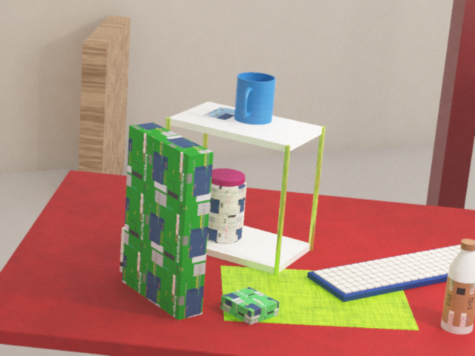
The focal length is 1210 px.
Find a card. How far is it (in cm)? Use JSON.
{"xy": [221, 113], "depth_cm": 260.3}
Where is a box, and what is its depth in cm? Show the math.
Pixel: (167, 219)
Edge pixels: (159, 307), (172, 131)
Apparent size = √((172 − 159)² + (307 − 131)²) = 176 px
Real size ≈ 34.0 cm
Depth = focal length × real size ÷ apparent size = 1210 × 34.0 ÷ 176 = 233.8 cm
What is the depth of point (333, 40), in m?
5.34
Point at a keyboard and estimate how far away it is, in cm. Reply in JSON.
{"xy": [386, 274], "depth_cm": 252.3}
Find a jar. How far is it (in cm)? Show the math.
Pixel: (226, 206)
Edge pixels: (224, 243), (230, 168)
Apparent size = √((230 − 224)² + (243 − 168)²) = 75 px
Real size ≈ 16.4 cm
Depth = focal length × real size ÷ apparent size = 1210 × 16.4 ÷ 75 = 264.6 cm
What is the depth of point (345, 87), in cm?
544.2
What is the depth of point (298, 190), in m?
4.98
